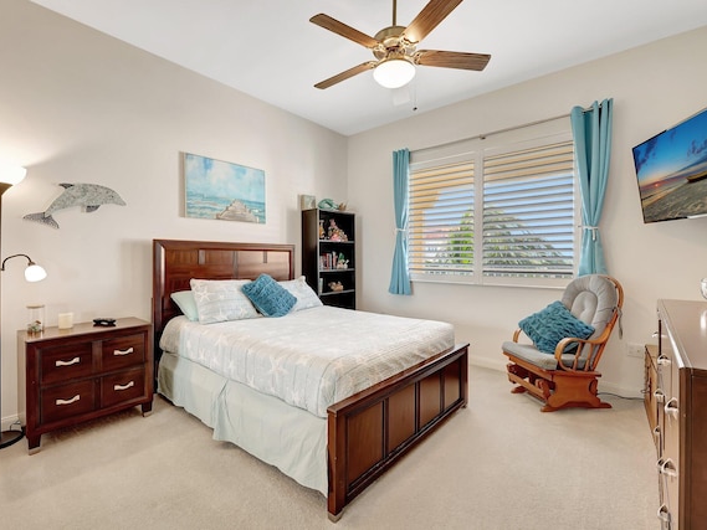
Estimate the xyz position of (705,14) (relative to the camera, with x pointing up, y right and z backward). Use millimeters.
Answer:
(1965, 2742, -2838)

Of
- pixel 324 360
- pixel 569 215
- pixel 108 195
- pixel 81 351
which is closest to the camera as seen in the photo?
pixel 324 360

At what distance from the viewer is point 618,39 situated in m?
3.13

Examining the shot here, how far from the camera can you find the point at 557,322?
3.14 metres

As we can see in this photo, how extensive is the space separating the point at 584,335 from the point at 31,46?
16.3 feet

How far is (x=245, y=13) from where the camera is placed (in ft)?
8.75

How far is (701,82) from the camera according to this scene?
2984mm

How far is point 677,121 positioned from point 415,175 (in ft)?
8.25

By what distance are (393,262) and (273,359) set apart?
2.95m

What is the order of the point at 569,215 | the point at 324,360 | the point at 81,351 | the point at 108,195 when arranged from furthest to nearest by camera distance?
the point at 569,215, the point at 108,195, the point at 81,351, the point at 324,360

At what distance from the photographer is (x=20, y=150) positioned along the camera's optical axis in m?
2.51

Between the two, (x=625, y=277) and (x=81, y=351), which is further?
(x=625, y=277)

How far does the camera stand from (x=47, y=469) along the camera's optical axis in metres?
2.03

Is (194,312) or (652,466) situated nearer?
(652,466)

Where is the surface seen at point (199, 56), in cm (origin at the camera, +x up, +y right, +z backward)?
(200, -148, -327)

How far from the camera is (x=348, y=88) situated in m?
3.90

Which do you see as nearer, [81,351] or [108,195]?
[81,351]

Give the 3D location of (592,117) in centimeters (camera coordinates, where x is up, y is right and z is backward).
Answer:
(141, 226, -340)

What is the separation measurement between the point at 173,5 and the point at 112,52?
2.79 ft

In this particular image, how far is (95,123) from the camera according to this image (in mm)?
2878

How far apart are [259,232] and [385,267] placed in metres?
1.84

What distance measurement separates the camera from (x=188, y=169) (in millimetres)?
3482

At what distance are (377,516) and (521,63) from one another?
3993 mm
